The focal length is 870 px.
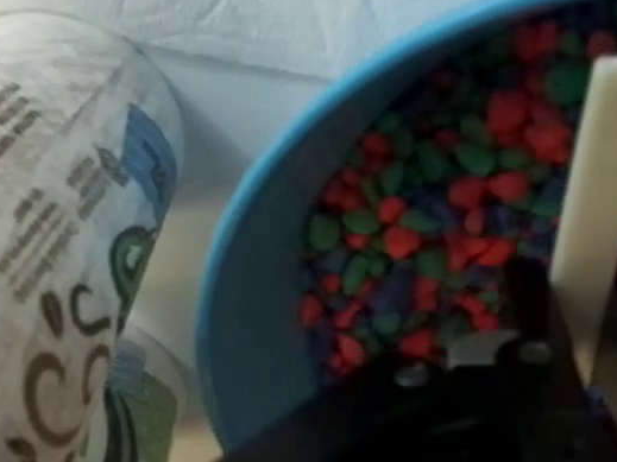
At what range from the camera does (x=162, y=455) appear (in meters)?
0.235

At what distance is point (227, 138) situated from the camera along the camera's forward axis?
0.218 m

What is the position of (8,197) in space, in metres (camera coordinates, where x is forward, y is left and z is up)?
(0.147, 0.048, 0.005)

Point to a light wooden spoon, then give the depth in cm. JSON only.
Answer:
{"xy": [611, 141], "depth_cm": 13.5}

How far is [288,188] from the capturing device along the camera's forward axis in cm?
16.0

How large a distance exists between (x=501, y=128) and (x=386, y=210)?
0.029 meters

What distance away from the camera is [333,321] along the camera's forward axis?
0.192 meters

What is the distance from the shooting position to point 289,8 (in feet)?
0.627

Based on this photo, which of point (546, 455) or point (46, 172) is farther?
point (46, 172)

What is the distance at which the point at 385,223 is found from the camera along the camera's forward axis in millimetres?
183

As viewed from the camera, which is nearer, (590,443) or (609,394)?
(590,443)

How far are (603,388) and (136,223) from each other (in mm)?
95

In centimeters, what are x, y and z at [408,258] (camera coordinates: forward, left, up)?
(18.5, -2.1, -0.6)

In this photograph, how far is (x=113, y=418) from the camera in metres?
0.219

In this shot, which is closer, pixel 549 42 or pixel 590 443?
pixel 590 443

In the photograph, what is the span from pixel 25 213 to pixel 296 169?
0.147 feet

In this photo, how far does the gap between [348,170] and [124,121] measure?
0.155ft

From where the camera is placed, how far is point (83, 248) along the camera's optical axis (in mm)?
156
